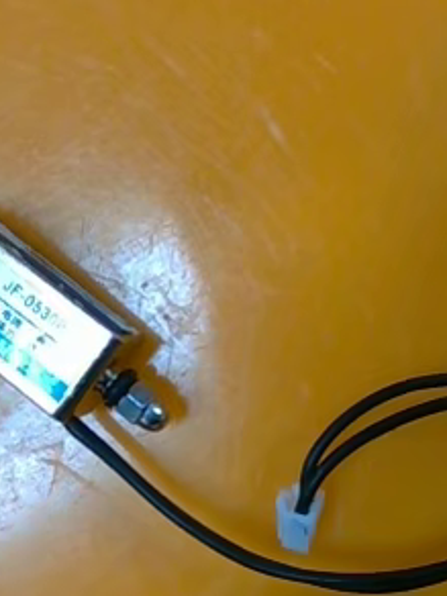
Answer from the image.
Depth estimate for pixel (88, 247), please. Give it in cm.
11.3 cm from the camera.
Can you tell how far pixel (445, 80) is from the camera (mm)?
Depth: 111 mm.
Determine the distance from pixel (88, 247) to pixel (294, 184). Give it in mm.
Around 29 mm, point to point.
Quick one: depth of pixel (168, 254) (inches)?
Maybe 4.4 in.
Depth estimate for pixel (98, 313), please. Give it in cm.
Looks like 10.1 cm.
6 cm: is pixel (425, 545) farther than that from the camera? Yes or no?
Yes
